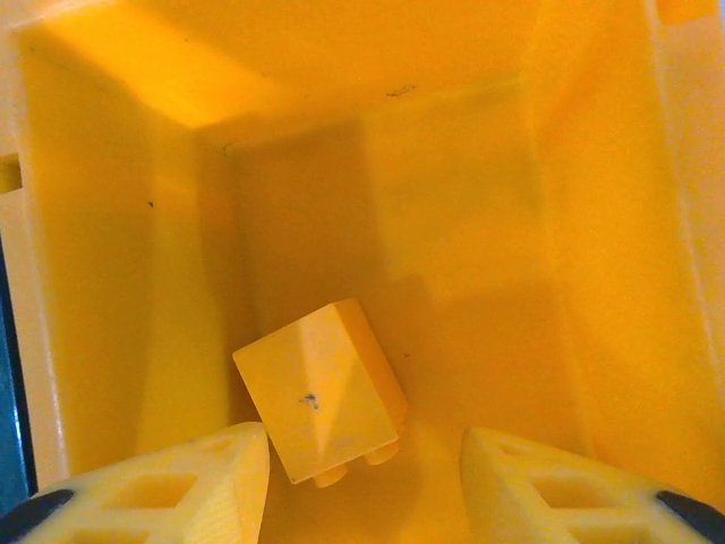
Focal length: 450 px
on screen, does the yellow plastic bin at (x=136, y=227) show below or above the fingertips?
above
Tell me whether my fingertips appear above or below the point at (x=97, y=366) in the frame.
below
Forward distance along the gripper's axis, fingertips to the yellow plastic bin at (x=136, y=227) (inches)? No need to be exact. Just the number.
1
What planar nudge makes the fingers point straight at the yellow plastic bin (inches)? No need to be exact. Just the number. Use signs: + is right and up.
-2, 2
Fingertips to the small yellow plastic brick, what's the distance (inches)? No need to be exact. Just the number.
1
